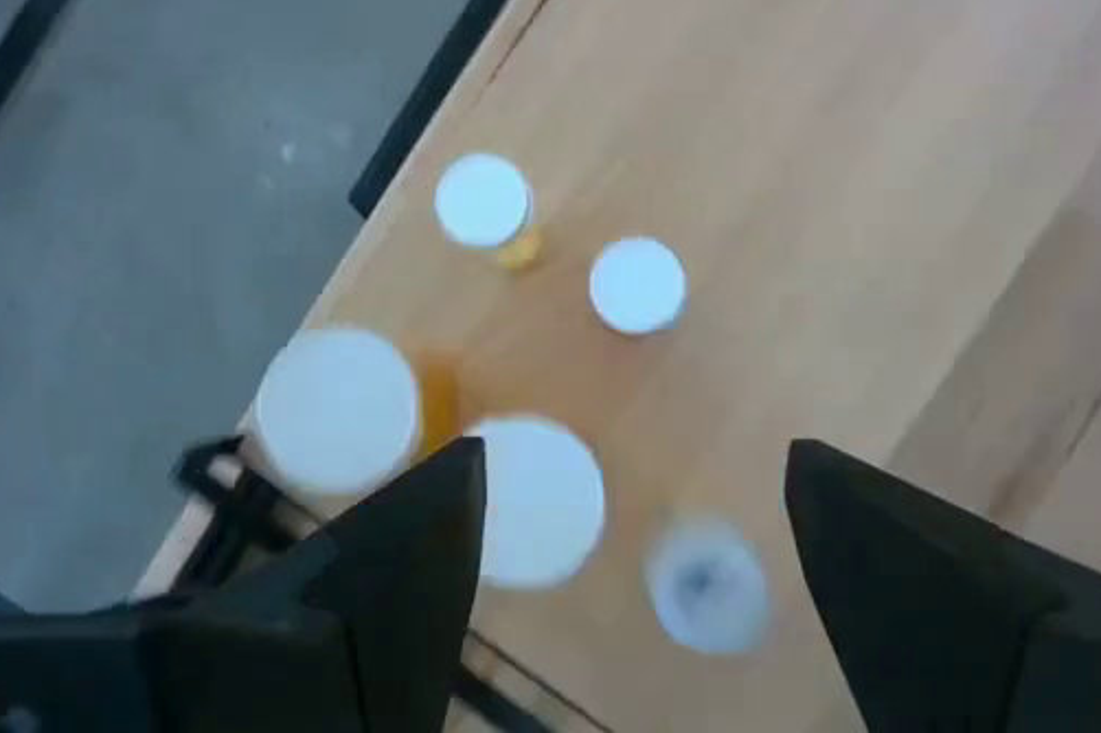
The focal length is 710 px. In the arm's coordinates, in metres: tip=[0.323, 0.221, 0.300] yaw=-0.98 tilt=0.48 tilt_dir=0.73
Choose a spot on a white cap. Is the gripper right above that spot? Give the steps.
White cap: pixel (336, 396)
Spot straight below the gripper: (635, 450)
Offset right in the image ≈ -0.081 m
Offset up in the image ≈ 0.016 m
Image right, in the arm's axes = (cos(yaw), sin(yaw)) = (cos(-0.98), sin(-0.98)) = (0.557, -0.830)
Image up, in the arm's axes = (-sin(yaw), cos(yaw)) = (0.830, 0.557)
Move = offset right × image right + offset up × image up = -0.081 × (0.557, -0.830) + 0.016 × (0.830, 0.557) = (-0.032, 0.076) m
Goal = tip + move = (0.323, 0.221) + (-0.032, 0.076) = (0.291, 0.297) m
Distance to move = √((-0.032)² + 0.076²) = 0.082 m
Lined up (within 0.02 m)? 0.082 ≥ 0.02, so no
